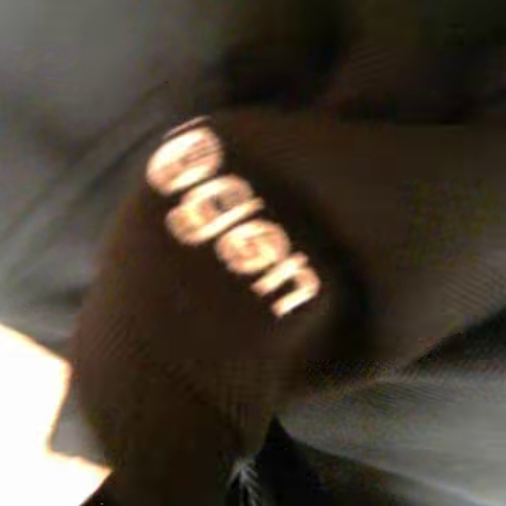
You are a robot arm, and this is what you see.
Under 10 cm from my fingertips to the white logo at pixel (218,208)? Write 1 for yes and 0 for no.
1
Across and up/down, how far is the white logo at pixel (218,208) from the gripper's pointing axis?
0.1 cm to the right, 3.8 cm up
